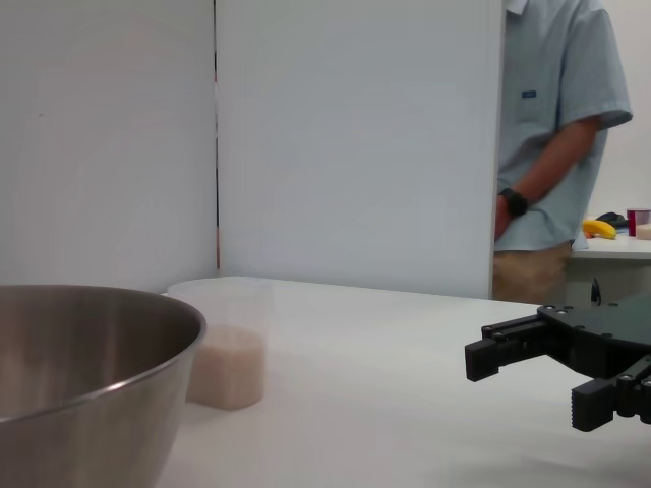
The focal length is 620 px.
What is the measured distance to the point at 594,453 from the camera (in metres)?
0.348

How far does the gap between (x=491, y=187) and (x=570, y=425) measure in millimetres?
413

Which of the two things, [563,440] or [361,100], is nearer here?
[563,440]

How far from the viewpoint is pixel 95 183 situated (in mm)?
672

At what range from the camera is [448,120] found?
765 mm

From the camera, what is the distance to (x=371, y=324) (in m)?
0.631

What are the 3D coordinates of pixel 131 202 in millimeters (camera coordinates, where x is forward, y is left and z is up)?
(728, 219, 51)

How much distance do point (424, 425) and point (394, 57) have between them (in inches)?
20.85

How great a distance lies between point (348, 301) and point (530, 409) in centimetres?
34.8

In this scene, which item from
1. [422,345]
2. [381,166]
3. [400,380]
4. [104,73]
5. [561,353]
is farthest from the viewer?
[381,166]

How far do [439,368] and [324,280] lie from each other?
1.223 ft

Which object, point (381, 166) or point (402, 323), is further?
point (381, 166)

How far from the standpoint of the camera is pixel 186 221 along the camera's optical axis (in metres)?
0.830

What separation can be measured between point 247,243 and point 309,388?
1.541 feet

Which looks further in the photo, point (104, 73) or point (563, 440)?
point (104, 73)

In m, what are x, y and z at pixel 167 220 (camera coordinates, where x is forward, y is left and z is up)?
(0.792, 0.193, 0.034)

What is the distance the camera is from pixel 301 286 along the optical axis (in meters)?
0.836

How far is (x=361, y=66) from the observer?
31.47 inches

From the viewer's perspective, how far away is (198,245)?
0.859 metres

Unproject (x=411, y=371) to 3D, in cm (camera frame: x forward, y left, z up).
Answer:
(48.6, -7.3, -9.8)

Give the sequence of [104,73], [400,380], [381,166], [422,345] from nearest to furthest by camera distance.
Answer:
[400,380]
[422,345]
[104,73]
[381,166]

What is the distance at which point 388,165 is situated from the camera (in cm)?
80.0

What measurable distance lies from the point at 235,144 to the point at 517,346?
2.070ft
